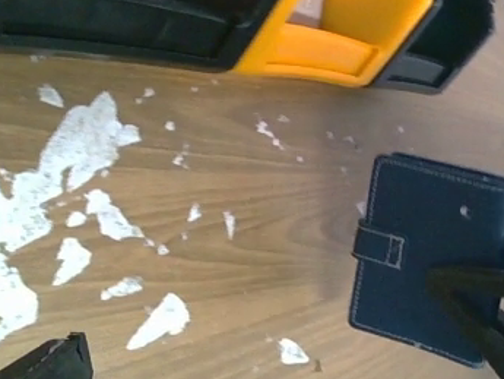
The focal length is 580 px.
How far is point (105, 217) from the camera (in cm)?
23.0
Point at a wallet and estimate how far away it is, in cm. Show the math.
Location: (436, 214)
Edges: (408, 343), (452, 166)
Size in pixels = sqrt((452 - 408)^2 + (343 - 166)^2) = 182 px
Physical size ≈ 10.1 cm
Depth = focal length * physical size / size in pixels = 580 * 10.1 / 182 = 32.2 cm
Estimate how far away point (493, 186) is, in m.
0.295
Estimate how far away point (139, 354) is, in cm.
23.7
